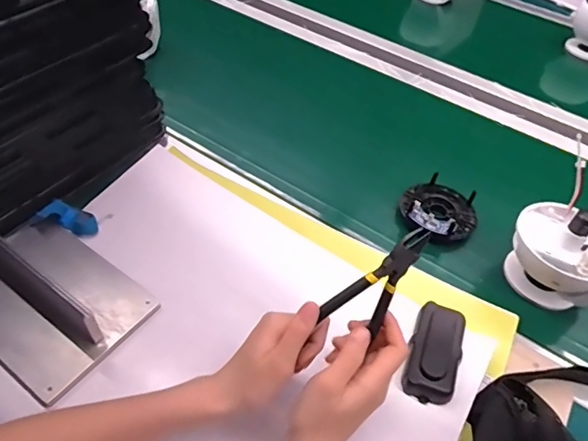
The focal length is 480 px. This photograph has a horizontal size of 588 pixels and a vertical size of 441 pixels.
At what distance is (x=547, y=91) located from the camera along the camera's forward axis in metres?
1.13

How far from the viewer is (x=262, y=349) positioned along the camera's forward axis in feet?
1.27

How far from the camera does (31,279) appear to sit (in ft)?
1.77

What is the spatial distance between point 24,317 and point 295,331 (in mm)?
304

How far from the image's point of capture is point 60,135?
0.55 meters

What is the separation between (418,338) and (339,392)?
15.7cm

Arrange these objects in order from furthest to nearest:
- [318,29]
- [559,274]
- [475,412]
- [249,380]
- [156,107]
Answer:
[318,29] → [156,107] → [559,274] → [475,412] → [249,380]

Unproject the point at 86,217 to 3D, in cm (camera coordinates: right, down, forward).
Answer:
(-25.1, -0.4, 57.7)

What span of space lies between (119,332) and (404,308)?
1.010 feet

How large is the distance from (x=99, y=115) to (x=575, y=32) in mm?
1008

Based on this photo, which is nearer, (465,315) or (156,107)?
(465,315)

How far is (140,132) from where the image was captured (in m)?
0.67

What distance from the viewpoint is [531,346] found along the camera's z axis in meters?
0.58

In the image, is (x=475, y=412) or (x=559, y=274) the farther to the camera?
(x=559, y=274)

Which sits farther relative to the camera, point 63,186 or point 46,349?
point 63,186

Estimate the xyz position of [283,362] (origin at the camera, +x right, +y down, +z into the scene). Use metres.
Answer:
(-0.008, 0.114, 0.383)

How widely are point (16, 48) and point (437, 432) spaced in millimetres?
545

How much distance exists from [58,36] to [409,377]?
49.6 cm

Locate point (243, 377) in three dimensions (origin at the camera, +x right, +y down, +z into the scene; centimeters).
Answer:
(-4.1, 12.8, 38.8)

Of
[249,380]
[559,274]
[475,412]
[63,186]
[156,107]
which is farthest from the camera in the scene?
[156,107]

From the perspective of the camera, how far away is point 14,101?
485mm

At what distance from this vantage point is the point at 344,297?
393 millimetres

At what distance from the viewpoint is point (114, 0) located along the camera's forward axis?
0.52m
